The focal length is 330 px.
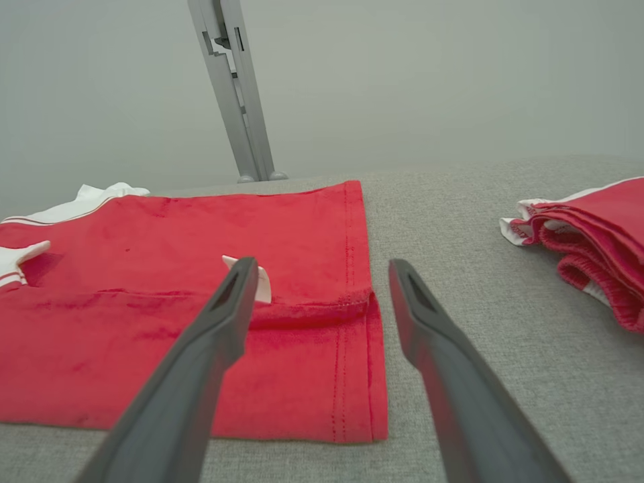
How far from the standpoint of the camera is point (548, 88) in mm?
597

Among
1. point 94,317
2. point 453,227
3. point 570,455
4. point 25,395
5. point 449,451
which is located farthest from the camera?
point 453,227

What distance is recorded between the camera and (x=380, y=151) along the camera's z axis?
0.67 metres

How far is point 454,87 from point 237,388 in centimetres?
61.6

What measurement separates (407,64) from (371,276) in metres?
0.48

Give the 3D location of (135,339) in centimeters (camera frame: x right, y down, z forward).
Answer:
(-12.2, 6.4, 21.3)

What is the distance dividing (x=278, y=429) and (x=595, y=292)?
0.21 metres

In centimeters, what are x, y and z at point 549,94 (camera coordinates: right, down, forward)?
(41.4, -26.7, 60.4)

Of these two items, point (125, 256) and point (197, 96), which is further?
point (197, 96)

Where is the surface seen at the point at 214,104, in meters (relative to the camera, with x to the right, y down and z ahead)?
(-0.198, -0.253, 0.603)

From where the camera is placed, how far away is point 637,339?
0.19 m

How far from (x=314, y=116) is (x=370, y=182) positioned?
32.6 cm

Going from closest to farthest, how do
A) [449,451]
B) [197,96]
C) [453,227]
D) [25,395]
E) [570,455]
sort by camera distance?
[449,451]
[570,455]
[25,395]
[453,227]
[197,96]

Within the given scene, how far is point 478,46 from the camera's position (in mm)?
557

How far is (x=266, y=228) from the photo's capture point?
0.975 feet

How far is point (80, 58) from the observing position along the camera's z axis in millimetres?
547

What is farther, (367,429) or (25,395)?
(25,395)

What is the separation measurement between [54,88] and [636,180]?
830 mm

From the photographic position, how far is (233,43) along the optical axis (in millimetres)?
548

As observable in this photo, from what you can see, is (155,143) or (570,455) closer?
(570,455)

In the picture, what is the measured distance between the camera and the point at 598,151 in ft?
2.20

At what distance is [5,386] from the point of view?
19.3 centimetres

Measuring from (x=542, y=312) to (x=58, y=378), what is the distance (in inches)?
11.87
